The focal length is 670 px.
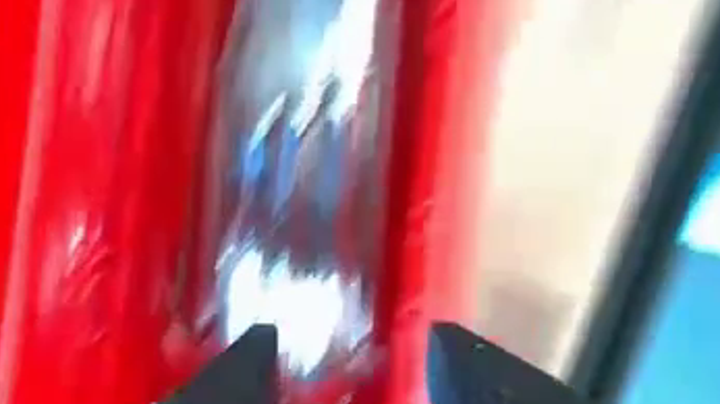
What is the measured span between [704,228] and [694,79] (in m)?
0.050

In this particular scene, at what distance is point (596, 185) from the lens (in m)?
0.235

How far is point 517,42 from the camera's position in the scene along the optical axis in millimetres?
233

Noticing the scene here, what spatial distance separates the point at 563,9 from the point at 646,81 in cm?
3.6

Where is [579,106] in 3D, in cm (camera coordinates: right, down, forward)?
(7.2, -3.2, 23.4)

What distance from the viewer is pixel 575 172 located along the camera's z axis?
0.235 m

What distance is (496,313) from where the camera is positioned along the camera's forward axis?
0.785 feet

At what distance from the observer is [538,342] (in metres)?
0.239

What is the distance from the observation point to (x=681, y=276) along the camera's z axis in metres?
0.238

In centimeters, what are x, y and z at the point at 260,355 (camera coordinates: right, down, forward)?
(-1.3, 2.0, 8.7)

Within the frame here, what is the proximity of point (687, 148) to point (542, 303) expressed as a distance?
0.070m

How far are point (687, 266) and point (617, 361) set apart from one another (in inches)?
1.58

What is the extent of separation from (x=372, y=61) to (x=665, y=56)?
0.336ft

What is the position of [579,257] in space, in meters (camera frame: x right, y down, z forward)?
(0.074, 0.019, 0.237)

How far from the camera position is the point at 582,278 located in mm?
237

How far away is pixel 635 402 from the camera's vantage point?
0.242 metres

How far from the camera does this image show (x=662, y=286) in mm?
238

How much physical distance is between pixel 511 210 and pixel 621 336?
0.192ft
